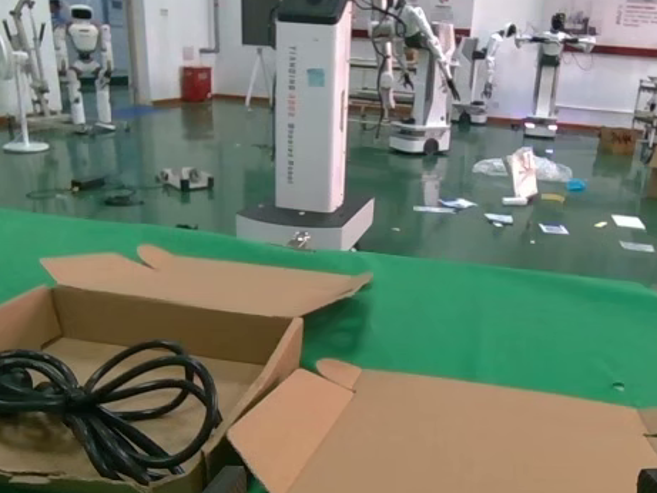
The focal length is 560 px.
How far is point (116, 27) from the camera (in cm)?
624.0
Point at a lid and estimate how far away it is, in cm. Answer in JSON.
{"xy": [220, 285], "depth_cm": 62.7}
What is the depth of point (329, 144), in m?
2.546
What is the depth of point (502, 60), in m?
6.524
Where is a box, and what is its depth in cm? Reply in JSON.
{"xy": [233, 314], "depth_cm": 50.6}
